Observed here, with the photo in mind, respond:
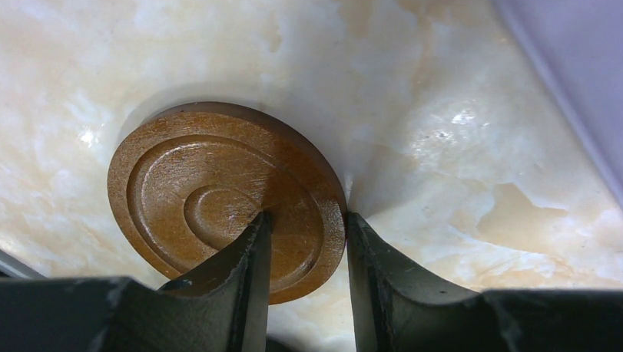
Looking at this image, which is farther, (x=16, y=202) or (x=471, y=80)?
(x=16, y=202)

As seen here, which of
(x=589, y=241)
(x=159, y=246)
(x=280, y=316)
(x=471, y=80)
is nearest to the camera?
(x=471, y=80)

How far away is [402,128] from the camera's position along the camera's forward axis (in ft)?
0.393

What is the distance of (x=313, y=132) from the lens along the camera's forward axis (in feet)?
0.415

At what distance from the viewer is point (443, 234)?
14.2 cm

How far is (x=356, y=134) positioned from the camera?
0.124 m

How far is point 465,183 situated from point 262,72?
0.087 meters

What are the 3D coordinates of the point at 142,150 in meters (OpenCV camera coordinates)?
(-0.069, -0.010, 0.135)

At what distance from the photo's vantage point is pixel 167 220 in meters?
0.156

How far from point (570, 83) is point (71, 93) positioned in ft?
0.593

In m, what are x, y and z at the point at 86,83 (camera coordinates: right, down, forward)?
(-0.089, -0.037, 0.131)

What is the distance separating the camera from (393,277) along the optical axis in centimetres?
7.9

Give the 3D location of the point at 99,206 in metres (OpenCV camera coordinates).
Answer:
(-0.108, 0.016, 0.168)

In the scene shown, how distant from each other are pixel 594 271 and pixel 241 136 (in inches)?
6.25

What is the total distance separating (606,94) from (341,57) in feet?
0.272

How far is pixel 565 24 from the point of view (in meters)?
0.093

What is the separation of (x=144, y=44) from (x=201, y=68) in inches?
0.85

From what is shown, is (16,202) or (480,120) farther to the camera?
(16,202)

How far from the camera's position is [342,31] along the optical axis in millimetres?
105

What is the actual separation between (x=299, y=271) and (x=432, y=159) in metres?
0.081

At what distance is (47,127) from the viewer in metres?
0.146

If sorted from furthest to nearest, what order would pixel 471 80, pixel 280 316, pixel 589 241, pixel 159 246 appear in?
pixel 280 316 → pixel 159 246 → pixel 589 241 → pixel 471 80

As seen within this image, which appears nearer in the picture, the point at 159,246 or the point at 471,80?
the point at 471,80
